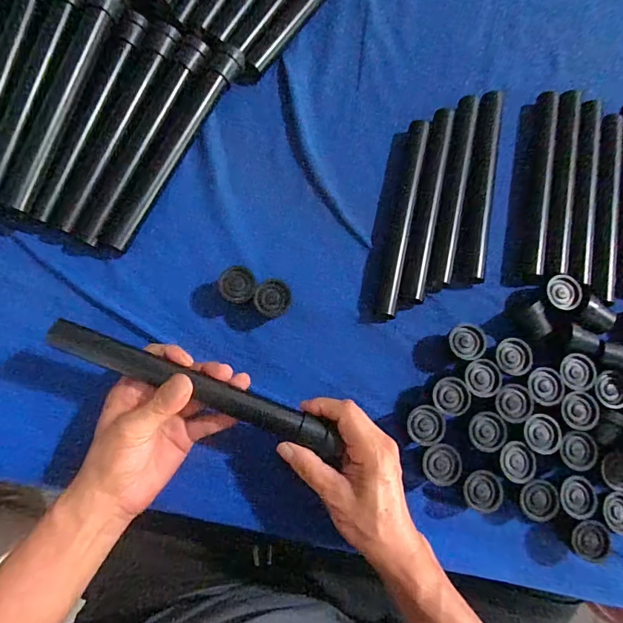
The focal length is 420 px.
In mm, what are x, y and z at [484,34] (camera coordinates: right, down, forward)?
(208, -333, 509)

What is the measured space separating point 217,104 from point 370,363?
1.042ft

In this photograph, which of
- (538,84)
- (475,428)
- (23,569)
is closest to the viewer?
(23,569)

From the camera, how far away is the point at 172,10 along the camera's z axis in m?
0.46

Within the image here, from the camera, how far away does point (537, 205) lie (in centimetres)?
45.4

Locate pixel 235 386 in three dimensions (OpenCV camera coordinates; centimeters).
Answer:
(-6.5, 6.4, 36.1)

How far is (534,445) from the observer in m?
0.39

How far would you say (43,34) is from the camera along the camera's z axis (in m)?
0.41

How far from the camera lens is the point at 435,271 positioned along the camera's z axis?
0.43 m

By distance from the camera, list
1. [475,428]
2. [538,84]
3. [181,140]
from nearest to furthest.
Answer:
[475,428], [181,140], [538,84]

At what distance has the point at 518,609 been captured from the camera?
0.56 m

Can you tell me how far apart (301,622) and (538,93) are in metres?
0.59

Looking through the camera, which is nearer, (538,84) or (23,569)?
(23,569)

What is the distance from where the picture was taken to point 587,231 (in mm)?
447

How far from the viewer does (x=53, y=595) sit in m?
0.31

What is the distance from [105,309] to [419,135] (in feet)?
1.23

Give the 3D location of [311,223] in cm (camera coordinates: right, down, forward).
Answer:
(0.0, -9.4, 45.2)

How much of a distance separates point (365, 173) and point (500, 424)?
0.29 m

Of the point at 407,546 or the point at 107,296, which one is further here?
the point at 107,296

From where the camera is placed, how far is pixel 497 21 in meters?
0.51

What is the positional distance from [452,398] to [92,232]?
0.38m

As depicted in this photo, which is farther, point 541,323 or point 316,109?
point 316,109
